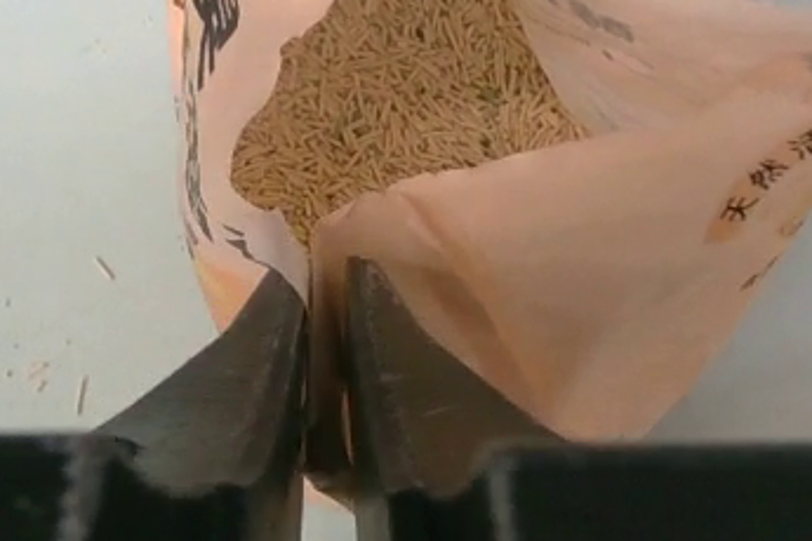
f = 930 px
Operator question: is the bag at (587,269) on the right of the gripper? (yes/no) yes
